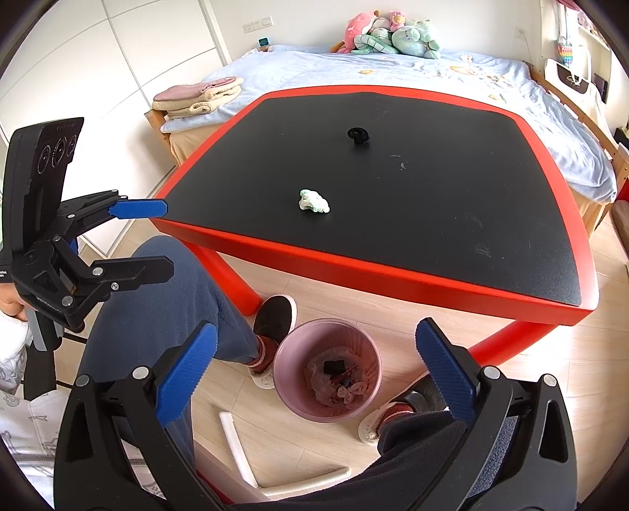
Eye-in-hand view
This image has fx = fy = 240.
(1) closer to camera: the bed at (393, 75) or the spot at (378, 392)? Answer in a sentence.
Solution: It's the spot at (378, 392).
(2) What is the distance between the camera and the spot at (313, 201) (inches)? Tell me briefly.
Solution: Close to 10.2 in.
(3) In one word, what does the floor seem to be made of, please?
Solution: Wood
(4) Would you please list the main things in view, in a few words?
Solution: Table, bed, plush toys, folded cloths, bin, grippers
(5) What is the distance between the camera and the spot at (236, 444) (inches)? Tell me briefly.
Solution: 19.1 in, roughly.
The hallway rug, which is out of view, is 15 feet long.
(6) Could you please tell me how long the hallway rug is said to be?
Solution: 15 feet long
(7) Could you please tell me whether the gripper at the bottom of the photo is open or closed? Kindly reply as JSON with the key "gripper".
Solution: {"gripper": "open"}
